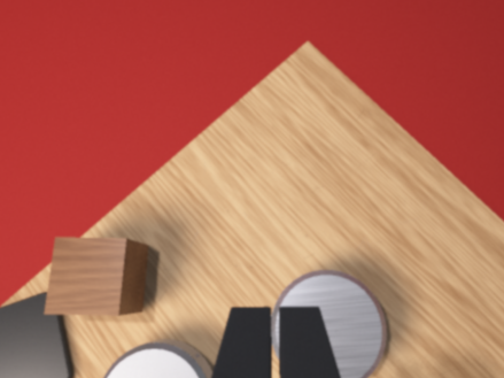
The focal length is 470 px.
Q1. does the phone fall within 530 millimeters of gripper tips
Reply YES or NO.
A1. YES

Q2. does the block fall within 140 millimeters of gripper tips
Reply YES or NO.
A2. NO

Q3. does the can near (342, 319) fall within 500 millimeters of gripper tips
Reply YES or NO.
A3. YES

Q4. does the spot at pixel (61, 121) fall within 640 millimeters of gripper tips
Reply YES or NO.
A4. YES

